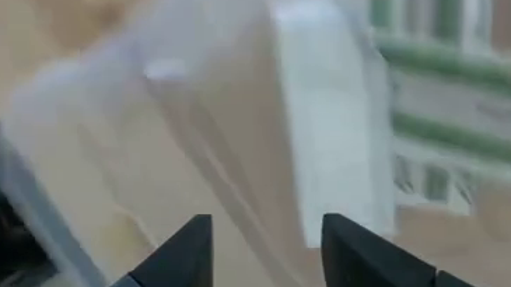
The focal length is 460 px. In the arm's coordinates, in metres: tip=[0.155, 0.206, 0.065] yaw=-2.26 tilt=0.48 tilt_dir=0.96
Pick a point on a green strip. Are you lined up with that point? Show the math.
Green strip: at (480, 144)
Spot straight below the gripper: (347, 152)
Gap right in the picture: about 0.041 m
Gap up in the picture: about 0.009 m
Picture right, in the arm's axes = (cos(yaw), sin(yaw)) = (cos(-2.26), sin(-2.26)) = (-0.636, -0.772)
Picture up, in the arm's axes = (-sin(yaw), cos(yaw)) = (0.772, -0.636)
Move = gap right * picture right + gap up * picture up = 0.041 * (-0.636, -0.772) + 0.009 * (0.772, -0.636) = (-0.019, -0.037) m
Goal = tip + move = (0.155, 0.206) + (-0.019, -0.037) = (0.136, 0.169) m
Distance to move = sqrt((-0.019)^2 + (-0.037)^2) = 0.042 m
Lined up (within 0.02 m)? 0.042 >= 0.02, so no
